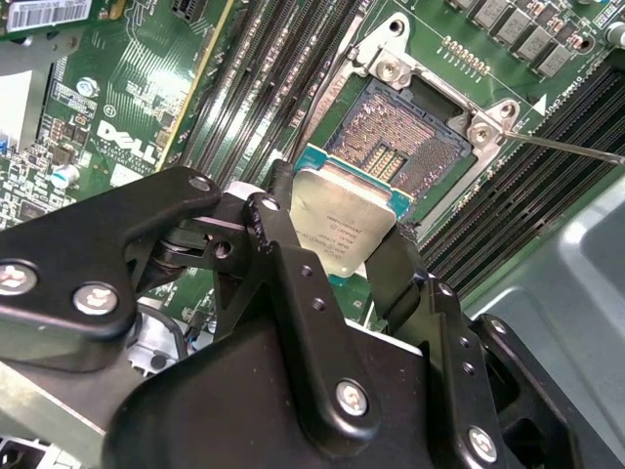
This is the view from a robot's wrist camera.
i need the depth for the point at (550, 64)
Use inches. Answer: 5.4
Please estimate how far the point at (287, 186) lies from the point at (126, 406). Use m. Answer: 0.083
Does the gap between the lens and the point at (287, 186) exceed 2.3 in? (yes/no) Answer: Yes
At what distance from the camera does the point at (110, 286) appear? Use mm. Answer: 64
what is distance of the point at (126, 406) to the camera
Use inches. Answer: 2.2
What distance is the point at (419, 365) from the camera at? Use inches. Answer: 3.4
